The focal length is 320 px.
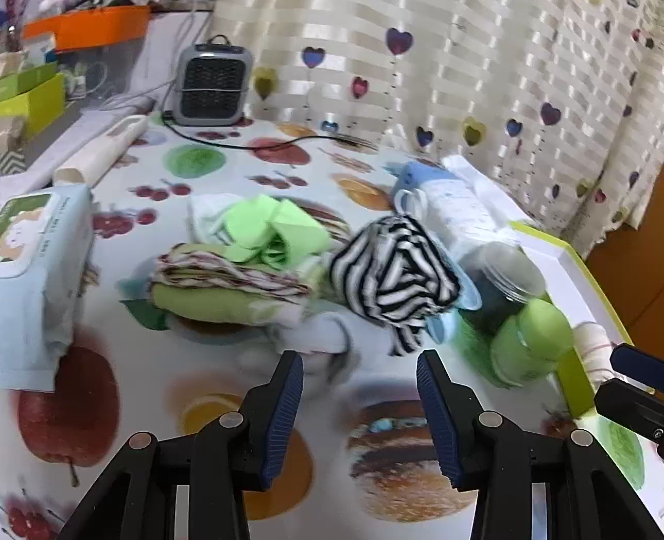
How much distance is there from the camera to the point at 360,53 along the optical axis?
0.542 metres

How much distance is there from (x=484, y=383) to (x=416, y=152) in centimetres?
61.7

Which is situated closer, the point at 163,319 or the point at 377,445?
the point at 377,445

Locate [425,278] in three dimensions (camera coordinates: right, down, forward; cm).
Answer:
(5.7, 0.5, 18.7)

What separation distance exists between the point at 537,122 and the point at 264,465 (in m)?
0.931

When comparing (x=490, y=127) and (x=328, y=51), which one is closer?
(x=328, y=51)

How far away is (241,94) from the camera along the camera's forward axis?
42.8 cm

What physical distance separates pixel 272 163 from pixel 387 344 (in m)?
0.294

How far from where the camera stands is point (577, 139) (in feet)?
2.159

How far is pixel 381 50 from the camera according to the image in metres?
0.555

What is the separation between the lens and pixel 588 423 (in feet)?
0.661

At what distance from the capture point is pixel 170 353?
177 mm

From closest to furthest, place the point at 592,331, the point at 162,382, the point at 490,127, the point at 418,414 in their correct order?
1. the point at 162,382
2. the point at 418,414
3. the point at 592,331
4. the point at 490,127

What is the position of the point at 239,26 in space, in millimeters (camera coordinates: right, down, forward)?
(-181, -446, 441)

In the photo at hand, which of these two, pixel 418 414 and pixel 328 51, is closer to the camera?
pixel 418 414

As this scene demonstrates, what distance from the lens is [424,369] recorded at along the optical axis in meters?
0.105

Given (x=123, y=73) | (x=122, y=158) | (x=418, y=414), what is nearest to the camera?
(x=418, y=414)

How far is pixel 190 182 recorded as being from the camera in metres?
0.317

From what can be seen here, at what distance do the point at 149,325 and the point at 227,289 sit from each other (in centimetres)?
7.2

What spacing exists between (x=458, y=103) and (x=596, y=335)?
2.003ft

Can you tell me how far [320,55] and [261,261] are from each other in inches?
21.33

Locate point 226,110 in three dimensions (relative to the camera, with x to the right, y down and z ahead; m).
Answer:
(-0.169, -0.250, 0.436)

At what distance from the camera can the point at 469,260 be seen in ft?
0.880
